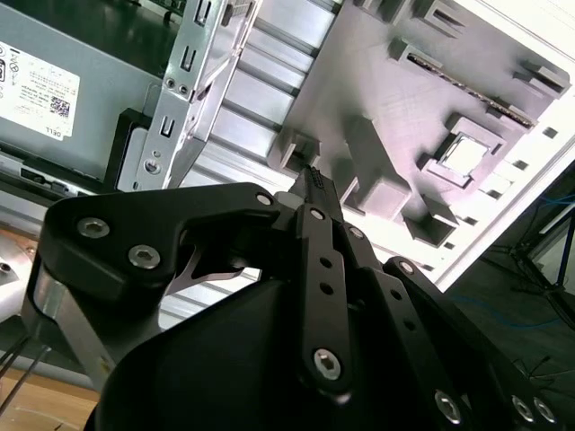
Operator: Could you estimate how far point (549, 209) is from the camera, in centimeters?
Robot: About 132 centimeters.
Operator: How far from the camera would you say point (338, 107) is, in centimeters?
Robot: About 35 centimeters.
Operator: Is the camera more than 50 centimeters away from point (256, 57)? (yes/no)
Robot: No.
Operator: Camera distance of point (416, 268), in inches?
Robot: About 5 inches.
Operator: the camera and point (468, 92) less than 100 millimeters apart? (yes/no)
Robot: No.
